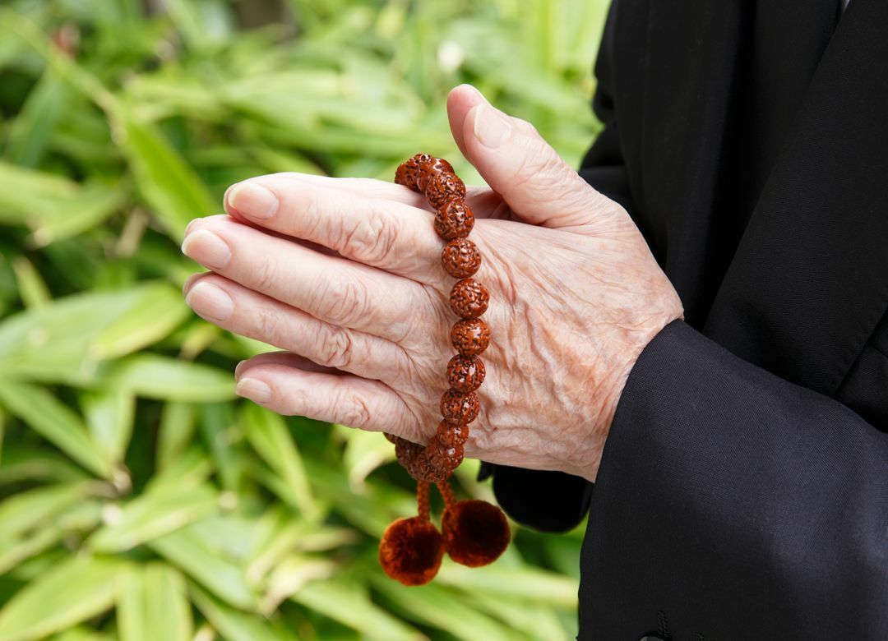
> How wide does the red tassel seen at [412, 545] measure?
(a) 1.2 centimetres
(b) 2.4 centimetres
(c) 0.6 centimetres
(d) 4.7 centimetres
b
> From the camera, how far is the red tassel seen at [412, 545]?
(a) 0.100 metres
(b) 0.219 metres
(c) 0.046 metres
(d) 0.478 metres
d
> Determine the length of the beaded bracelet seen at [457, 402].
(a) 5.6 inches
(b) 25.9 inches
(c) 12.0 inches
a
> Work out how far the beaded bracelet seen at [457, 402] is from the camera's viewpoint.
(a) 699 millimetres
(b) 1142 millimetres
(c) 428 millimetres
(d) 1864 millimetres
c
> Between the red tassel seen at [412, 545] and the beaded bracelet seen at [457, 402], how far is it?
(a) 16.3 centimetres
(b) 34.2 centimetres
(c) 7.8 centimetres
c
